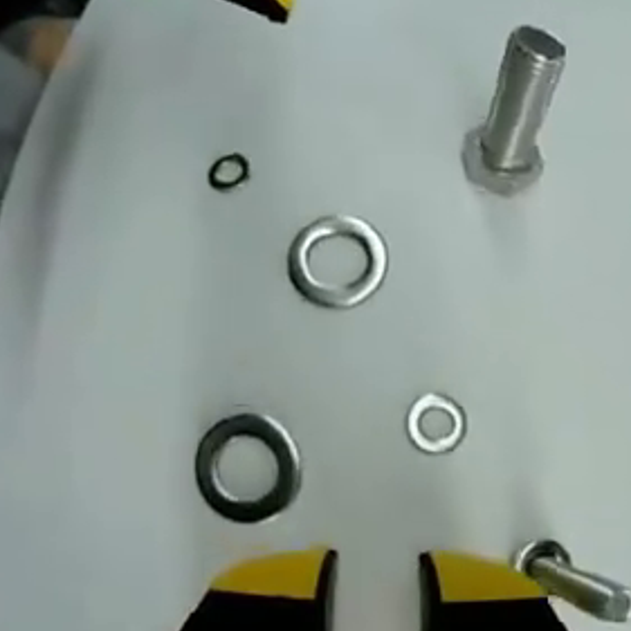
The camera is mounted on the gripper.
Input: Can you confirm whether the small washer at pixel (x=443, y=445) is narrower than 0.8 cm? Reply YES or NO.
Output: NO
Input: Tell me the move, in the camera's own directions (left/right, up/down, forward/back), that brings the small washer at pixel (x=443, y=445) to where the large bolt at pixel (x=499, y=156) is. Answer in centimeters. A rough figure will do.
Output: right by 2 cm, up by 10 cm and forward by 1 cm
